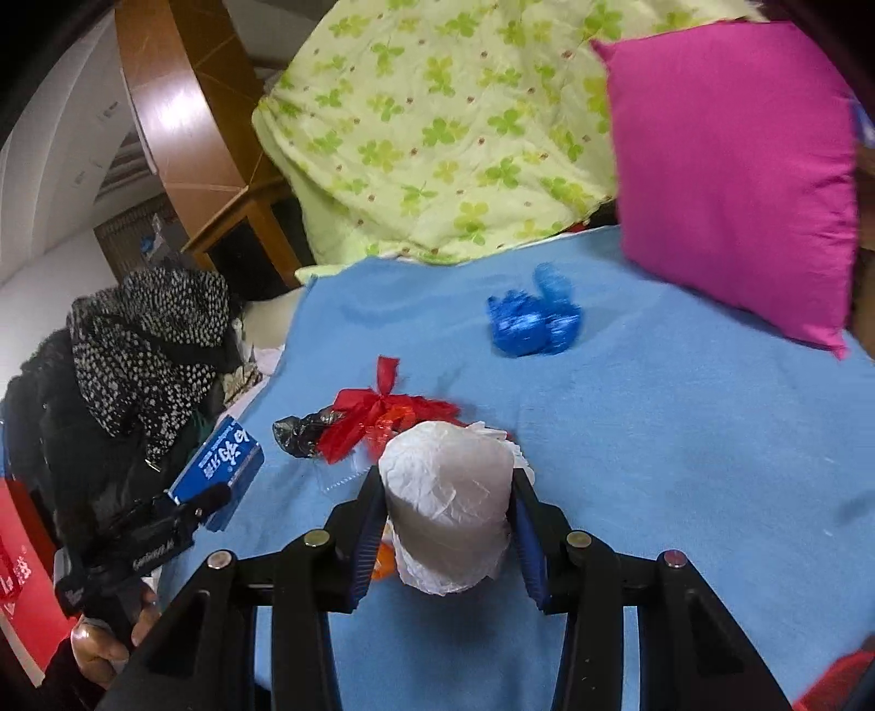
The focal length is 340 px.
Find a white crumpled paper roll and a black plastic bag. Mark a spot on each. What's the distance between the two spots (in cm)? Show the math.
White crumpled paper roll: at (448, 509), depth ≈ 9.8 cm
Black plastic bag: at (303, 432), depth ≈ 37.0 cm
Offset in the image plane ≈ 16.7 cm
Depth offset = 37.0 − 9.8 = 27.2 cm
Straight-line distance = √(offset in the image plane² + depth offset²) = √(16.7² + 27.2²) = 31.9 cm
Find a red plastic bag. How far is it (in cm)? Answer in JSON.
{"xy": [382, 414], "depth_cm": 30.3}
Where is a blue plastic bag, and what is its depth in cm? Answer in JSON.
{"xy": [532, 320], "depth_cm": 33.6}
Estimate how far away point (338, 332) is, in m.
0.65
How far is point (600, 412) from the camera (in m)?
0.27
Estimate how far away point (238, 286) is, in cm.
104.8
